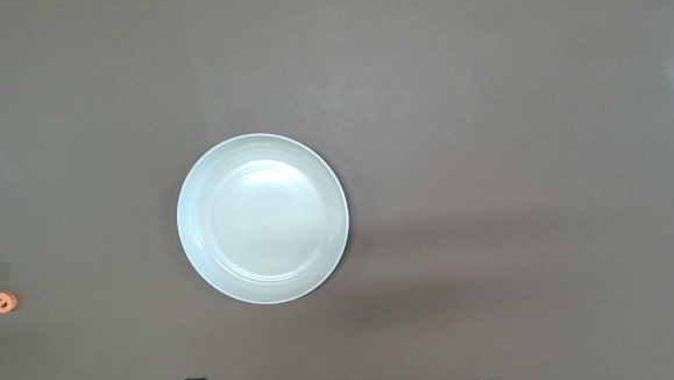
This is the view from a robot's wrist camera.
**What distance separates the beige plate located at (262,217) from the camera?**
~53.7 centimeters

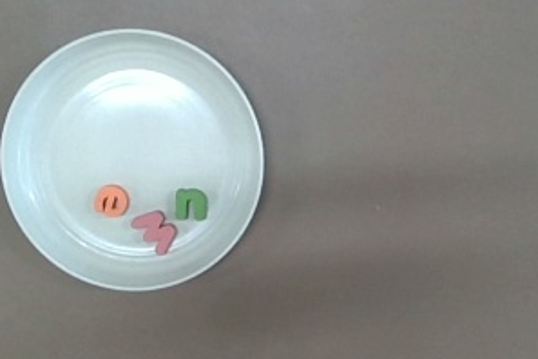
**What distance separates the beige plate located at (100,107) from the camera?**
~54.0 centimeters

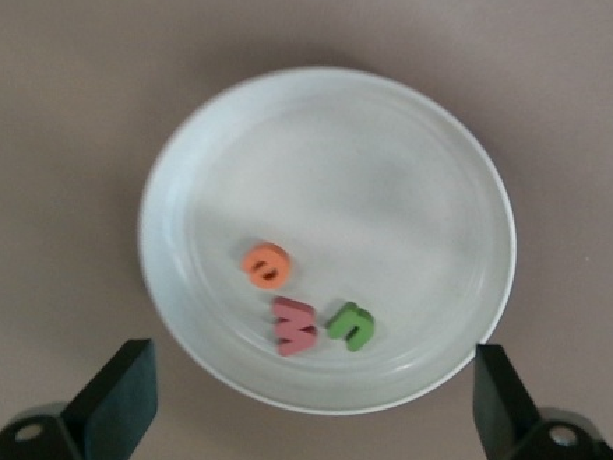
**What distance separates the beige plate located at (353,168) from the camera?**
~29.4 centimeters

